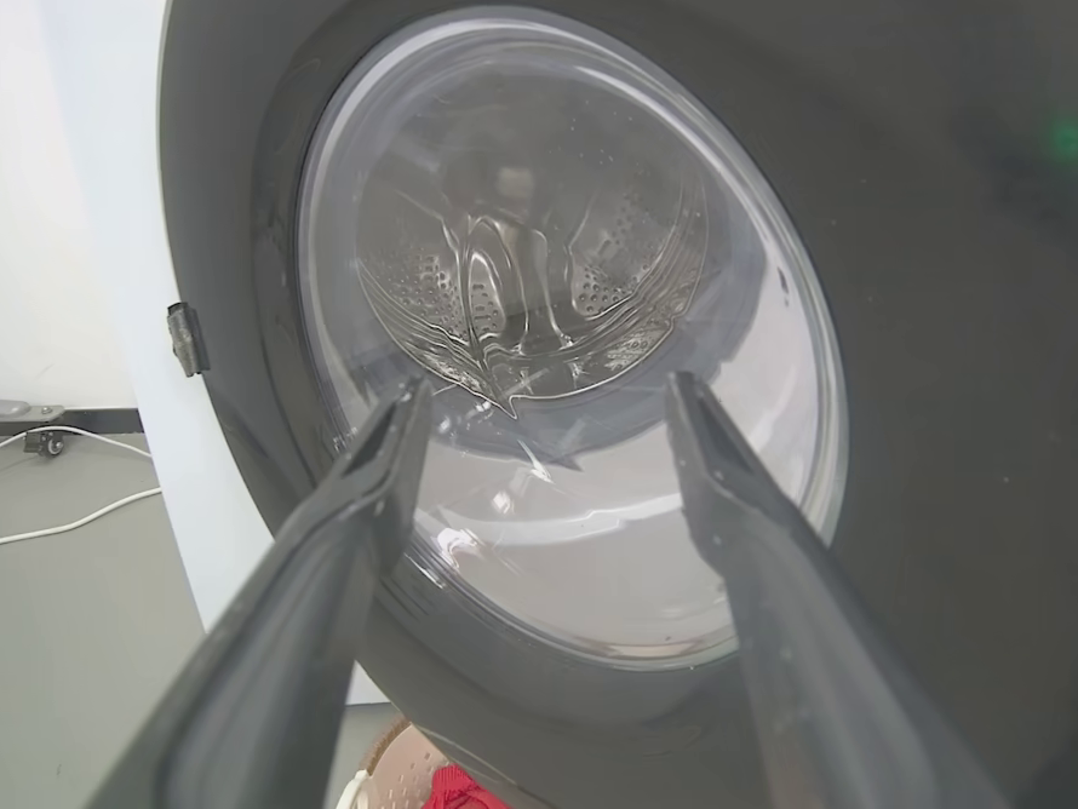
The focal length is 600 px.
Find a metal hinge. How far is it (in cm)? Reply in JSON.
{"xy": [184, 332], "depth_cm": 38.1}
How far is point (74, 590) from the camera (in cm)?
76.3
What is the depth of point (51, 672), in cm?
65.1
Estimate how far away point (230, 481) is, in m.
0.469
